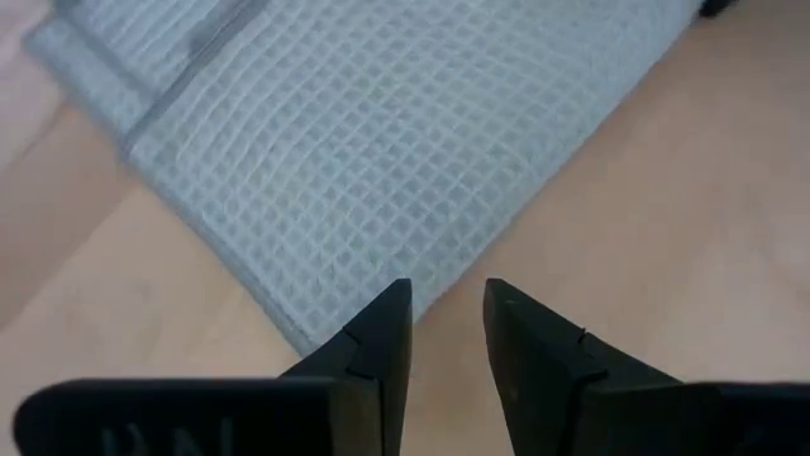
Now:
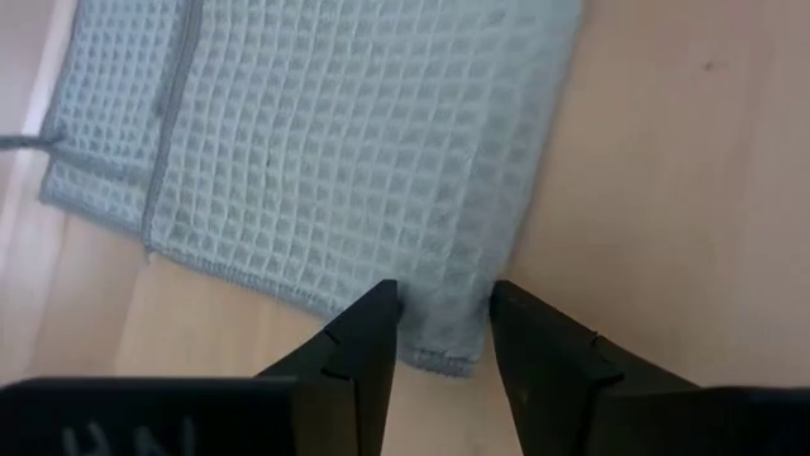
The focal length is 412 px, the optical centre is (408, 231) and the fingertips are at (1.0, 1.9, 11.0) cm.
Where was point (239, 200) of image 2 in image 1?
[231, 163]
